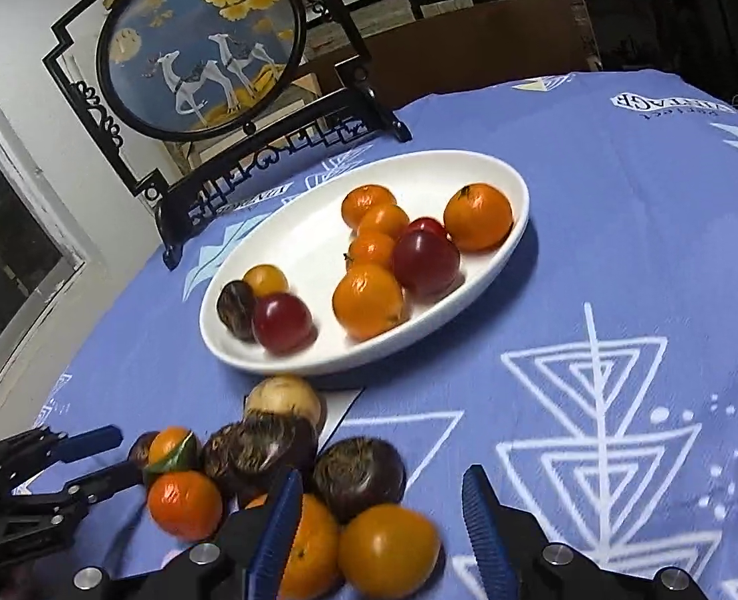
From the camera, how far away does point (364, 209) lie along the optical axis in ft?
1.044

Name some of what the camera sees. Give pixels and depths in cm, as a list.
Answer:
- orange (390, 550): 11.9 cm

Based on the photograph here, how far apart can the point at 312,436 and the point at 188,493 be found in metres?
0.076

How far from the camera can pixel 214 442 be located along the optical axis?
8.35 inches

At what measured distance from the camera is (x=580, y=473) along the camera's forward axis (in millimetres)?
139

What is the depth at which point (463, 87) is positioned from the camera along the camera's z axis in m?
1.126

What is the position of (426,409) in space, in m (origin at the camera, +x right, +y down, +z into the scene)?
(0.028, 0.054, 0.197)

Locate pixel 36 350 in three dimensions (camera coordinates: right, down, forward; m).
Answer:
(-1.118, 0.109, 1.044)

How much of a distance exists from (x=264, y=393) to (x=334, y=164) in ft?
1.483

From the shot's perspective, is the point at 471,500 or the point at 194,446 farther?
the point at 194,446

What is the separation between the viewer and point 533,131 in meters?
0.406

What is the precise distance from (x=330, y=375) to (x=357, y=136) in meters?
0.468

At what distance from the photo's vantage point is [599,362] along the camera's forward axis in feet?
0.567

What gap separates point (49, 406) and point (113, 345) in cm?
12.8

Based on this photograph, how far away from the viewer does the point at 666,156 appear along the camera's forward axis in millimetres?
275

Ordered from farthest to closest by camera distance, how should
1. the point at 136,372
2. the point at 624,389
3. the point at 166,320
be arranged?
the point at 166,320 > the point at 136,372 > the point at 624,389

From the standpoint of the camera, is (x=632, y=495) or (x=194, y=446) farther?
(x=194, y=446)

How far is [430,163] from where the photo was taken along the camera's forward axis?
359mm
